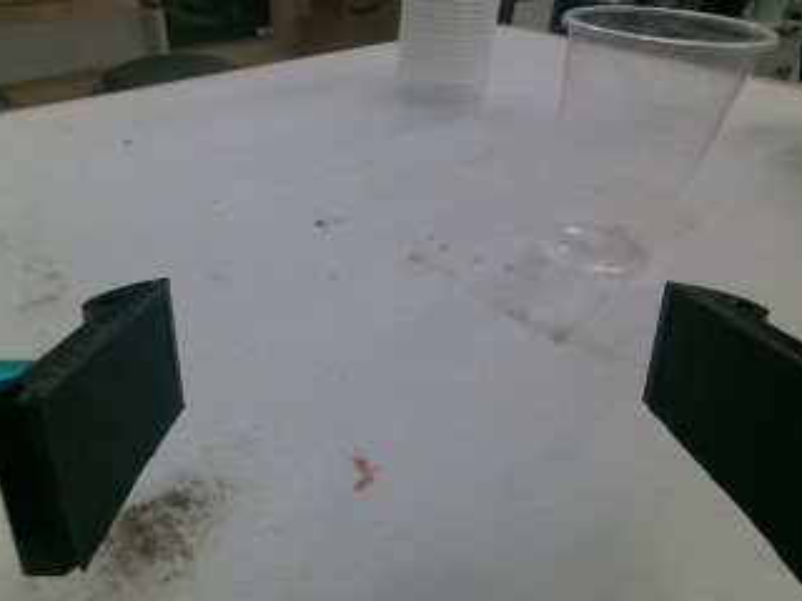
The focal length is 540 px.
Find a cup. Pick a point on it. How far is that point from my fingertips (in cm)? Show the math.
Where the fingertips would meet: pixel (413, 331), depth ~ 11.2 cm
Cup: pixel (447, 26), depth ~ 37.6 cm
Forward = object depth - fingertip depth = 37.6 - 11.2 = 26.4 cm
Right of the fingertips ~ 4.9 cm
Down from the fingertips ~ -19.7 cm
Total distance = sqrt(forward**2 + right**2 + down**2) = sqrt(26.4**2 + 4.9**2 + (-19.7)**2) = 33.3 cm
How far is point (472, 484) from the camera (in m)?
0.142
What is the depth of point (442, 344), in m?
0.189
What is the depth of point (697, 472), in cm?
14.8
